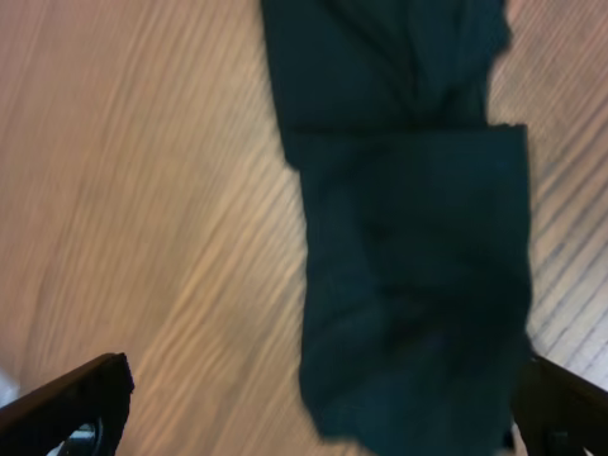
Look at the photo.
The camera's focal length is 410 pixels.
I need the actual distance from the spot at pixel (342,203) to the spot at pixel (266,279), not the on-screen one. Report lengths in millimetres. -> 79 mm.
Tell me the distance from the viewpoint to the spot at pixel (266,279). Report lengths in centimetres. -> 29.3 cm.
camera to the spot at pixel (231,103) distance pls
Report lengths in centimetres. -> 28.5 cm.
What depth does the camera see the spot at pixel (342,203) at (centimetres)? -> 26.4 cm.
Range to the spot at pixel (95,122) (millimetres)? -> 325 mm.
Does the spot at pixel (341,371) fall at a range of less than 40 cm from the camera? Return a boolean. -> True
